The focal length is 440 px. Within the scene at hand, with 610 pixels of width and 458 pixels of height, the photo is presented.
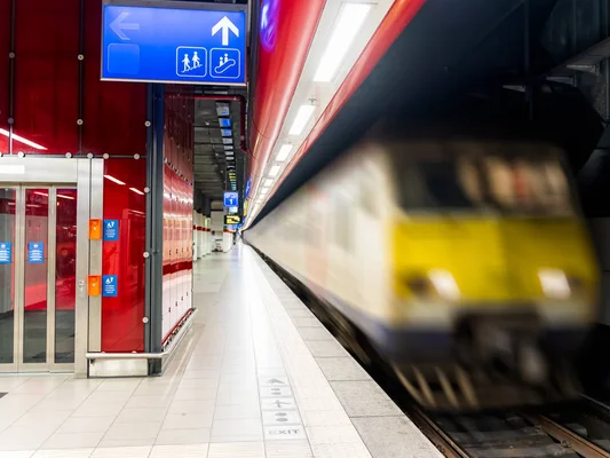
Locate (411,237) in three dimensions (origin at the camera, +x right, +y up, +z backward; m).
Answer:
(0.70, -0.06, -2.89)

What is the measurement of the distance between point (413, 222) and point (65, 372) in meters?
3.30

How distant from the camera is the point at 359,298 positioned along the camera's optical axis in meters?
3.53

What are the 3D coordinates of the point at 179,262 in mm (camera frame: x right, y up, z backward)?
(-1433, -384, -4987)

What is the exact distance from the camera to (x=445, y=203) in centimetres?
299

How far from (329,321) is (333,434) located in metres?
3.48

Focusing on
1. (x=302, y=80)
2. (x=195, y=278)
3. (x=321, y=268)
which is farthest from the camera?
(x=195, y=278)

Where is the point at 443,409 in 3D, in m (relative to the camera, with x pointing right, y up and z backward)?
(1.03, -1.34, -3.27)

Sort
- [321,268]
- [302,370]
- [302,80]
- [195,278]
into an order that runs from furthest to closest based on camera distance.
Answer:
[195,278], [321,268], [302,370], [302,80]

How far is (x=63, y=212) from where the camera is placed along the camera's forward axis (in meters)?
3.94

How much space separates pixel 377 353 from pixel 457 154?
5.61 ft

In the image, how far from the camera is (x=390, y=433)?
2.49m

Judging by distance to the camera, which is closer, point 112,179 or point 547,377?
point 547,377

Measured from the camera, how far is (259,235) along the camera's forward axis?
23.6 metres

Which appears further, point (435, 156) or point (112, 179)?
point (112, 179)

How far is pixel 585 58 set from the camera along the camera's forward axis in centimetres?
330

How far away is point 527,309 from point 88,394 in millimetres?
3308

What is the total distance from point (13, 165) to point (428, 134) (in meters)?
3.48

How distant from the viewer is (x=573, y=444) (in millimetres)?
2747

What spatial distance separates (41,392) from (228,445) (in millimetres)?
1867

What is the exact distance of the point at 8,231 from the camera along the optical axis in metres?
3.96

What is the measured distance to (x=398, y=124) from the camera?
3186 millimetres

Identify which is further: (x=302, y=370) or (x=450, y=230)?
(x=302, y=370)
